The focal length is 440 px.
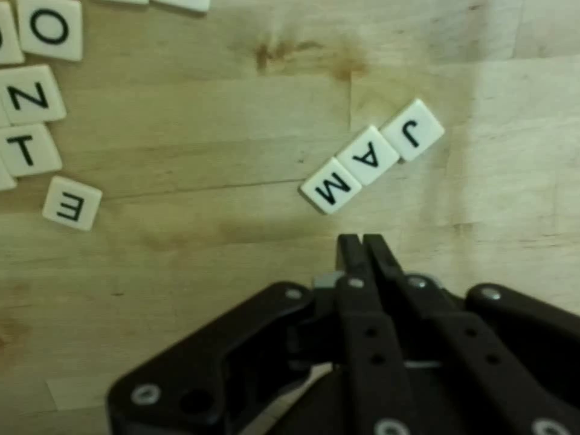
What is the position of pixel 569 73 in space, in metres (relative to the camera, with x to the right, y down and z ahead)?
(0.107, -0.055, 0.173)

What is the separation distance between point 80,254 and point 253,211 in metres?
0.076

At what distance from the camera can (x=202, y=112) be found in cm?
16.3

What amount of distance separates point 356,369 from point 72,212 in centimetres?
13.5

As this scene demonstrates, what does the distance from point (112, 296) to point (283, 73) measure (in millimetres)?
124

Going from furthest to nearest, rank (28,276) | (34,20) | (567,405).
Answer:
(28,276)
(34,20)
(567,405)

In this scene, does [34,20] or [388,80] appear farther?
[388,80]

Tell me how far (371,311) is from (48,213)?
0.437 feet

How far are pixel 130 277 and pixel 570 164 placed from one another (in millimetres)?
197

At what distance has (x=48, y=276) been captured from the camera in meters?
0.190

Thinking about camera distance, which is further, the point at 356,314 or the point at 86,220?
the point at 86,220

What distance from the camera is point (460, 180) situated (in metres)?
0.190

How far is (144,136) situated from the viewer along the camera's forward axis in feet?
0.542

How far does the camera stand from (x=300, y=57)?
158mm

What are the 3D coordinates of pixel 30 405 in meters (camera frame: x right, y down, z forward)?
(-0.135, 0.098, 0.227)

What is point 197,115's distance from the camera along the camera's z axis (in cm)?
16.4

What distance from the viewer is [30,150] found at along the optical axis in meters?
0.159

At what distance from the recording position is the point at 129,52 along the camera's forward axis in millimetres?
150

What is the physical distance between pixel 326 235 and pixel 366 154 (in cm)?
4.1

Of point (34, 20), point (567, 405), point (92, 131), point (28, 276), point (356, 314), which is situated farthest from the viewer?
point (28, 276)

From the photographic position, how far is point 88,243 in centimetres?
18.4

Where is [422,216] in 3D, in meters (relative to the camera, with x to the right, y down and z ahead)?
(0.058, 0.000, 0.197)

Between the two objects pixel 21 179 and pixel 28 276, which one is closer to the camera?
pixel 21 179
